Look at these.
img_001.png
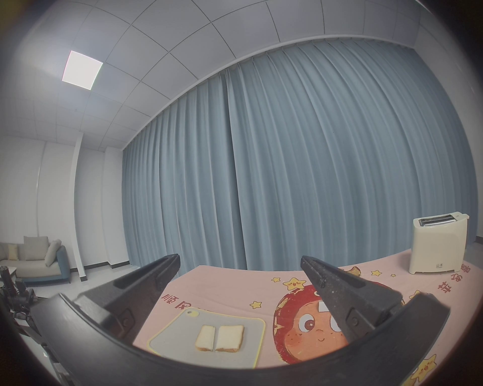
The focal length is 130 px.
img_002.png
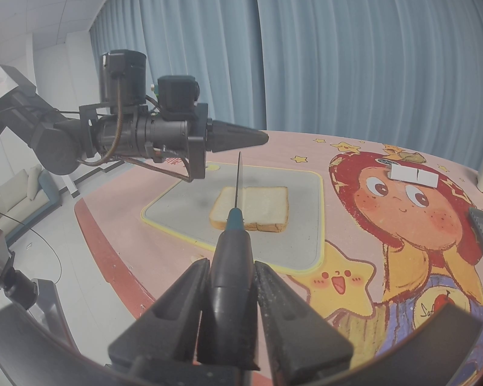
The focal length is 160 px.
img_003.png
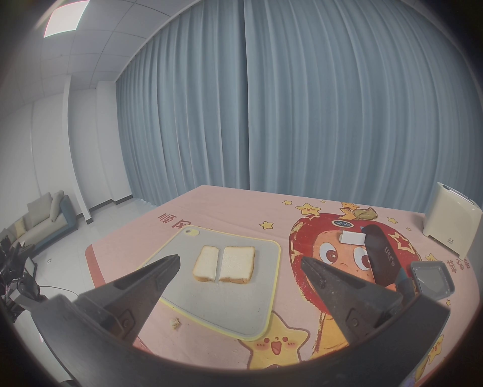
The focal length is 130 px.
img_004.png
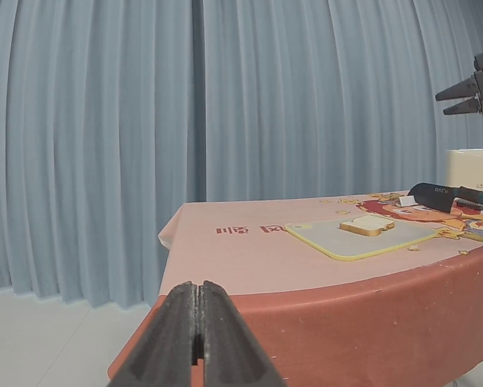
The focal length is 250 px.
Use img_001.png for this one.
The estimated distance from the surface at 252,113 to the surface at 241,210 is 33 inches.
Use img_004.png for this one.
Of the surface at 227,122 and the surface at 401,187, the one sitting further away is the surface at 401,187.
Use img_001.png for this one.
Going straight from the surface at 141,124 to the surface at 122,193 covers 59 inches.
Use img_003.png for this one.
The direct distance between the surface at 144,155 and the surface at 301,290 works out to 90 inches.
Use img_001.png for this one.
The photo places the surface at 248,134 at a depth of 43 inches.
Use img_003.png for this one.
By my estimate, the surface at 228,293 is 7 inches from the camera.
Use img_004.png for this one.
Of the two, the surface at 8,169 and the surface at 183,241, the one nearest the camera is the surface at 183,241.
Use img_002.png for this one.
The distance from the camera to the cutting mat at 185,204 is 9 inches.
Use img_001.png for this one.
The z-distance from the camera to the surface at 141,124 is 75 inches.
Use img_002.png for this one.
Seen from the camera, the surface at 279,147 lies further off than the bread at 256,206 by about 8 inches.
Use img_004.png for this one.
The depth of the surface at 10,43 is 35 inches.
